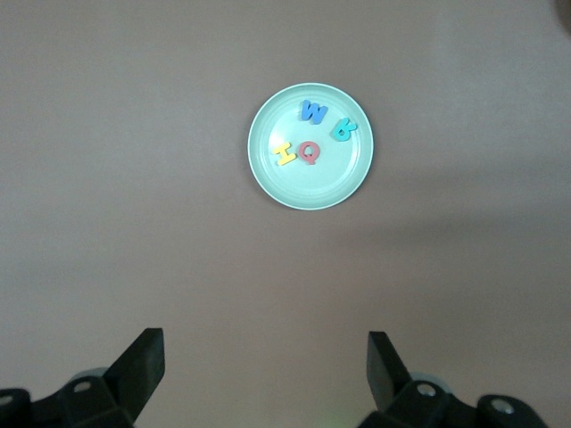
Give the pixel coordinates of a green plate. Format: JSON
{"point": [321, 182]}
